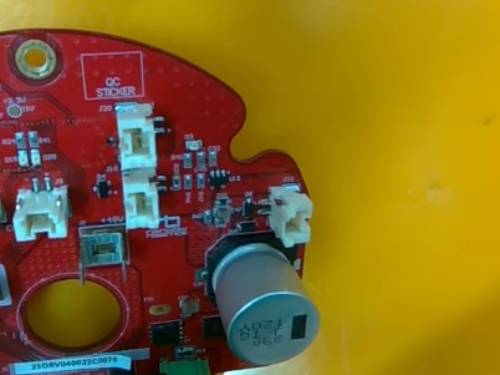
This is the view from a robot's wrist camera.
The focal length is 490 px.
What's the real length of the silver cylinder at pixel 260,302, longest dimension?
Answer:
2 cm
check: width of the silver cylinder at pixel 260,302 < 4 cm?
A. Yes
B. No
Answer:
A. Yes
